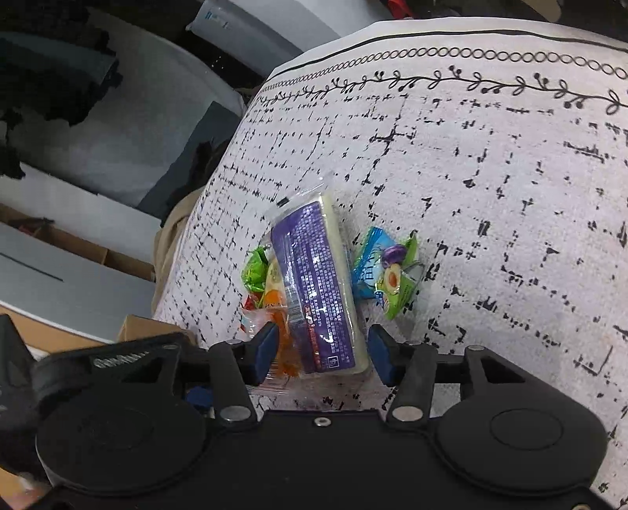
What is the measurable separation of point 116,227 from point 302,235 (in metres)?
1.915

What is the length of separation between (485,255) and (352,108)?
0.195 m

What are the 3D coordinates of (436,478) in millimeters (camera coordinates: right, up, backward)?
(20, -38, -37)

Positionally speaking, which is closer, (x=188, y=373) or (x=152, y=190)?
(x=188, y=373)

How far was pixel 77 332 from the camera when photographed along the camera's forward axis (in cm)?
79.8

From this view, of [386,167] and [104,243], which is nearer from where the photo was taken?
[386,167]

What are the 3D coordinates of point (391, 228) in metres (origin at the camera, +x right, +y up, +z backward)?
(0.045, 0.019, -0.189)

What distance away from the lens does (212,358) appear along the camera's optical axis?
8.2cm

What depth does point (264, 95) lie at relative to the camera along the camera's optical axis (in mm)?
443

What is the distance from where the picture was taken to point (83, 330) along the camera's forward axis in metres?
0.829

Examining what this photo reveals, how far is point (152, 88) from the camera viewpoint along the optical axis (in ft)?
4.624

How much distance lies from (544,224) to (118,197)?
6.855ft

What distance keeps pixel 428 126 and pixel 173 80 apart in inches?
77.22

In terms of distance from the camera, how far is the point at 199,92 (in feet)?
5.255

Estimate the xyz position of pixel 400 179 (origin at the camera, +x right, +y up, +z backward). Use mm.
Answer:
(55, 55, -196)

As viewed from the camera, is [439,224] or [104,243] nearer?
[439,224]

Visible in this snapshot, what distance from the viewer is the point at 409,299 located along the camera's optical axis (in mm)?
166

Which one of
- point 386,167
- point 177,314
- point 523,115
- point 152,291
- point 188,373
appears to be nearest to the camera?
point 188,373

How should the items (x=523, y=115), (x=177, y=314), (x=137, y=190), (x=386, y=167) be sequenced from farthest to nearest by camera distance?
(x=137, y=190) → (x=177, y=314) → (x=386, y=167) → (x=523, y=115)

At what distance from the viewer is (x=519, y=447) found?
3.8cm

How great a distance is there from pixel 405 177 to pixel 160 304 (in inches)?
21.69

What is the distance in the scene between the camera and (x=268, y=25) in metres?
0.734

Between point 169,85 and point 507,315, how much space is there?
6.815 ft
